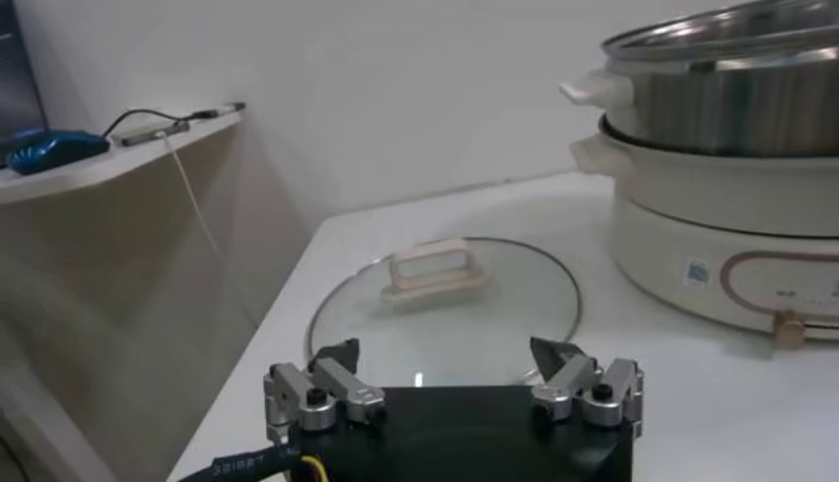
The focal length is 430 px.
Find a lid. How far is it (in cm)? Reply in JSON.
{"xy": [443, 308], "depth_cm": 44.9}
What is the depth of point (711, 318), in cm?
34.3
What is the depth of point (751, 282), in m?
0.306
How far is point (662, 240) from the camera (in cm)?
35.2
